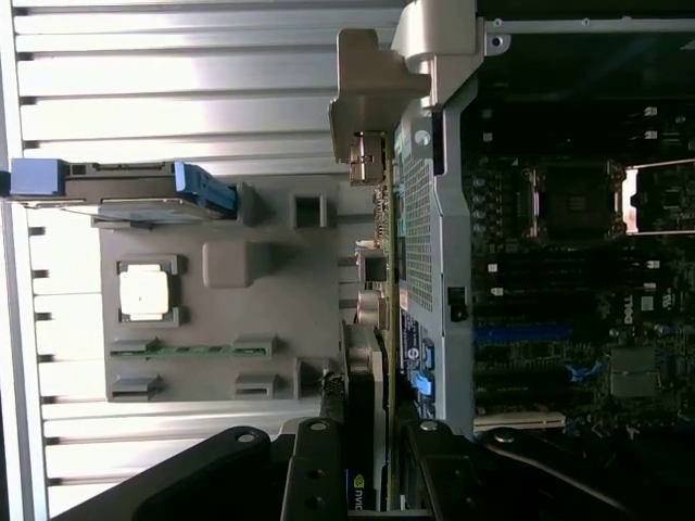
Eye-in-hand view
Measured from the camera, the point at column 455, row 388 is 0.242 m away.
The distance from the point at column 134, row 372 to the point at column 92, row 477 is 0.115 m.
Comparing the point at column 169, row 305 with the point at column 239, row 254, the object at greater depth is the point at column 169, row 305.
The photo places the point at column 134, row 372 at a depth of 0.400 m.
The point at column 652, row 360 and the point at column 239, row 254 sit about 0.387 m from each other.
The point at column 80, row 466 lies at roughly 0.411 m from the camera.
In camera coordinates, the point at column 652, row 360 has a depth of 0.395 m.
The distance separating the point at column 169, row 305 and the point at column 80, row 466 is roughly 0.188 m.
